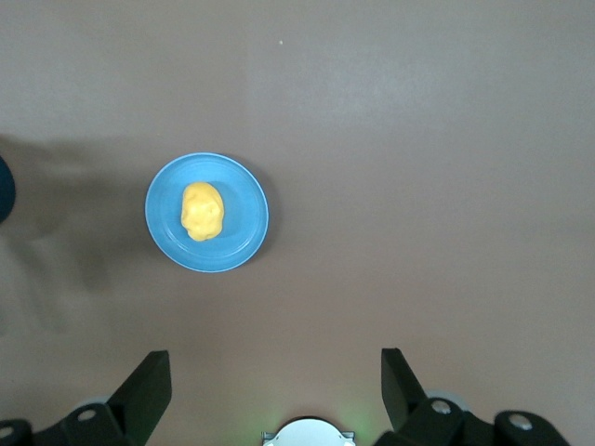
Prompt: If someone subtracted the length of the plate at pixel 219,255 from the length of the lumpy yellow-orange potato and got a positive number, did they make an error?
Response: Yes

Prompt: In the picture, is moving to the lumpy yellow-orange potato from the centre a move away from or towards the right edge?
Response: Away from

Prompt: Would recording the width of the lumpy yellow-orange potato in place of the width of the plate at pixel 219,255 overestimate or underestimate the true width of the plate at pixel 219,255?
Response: Underestimate

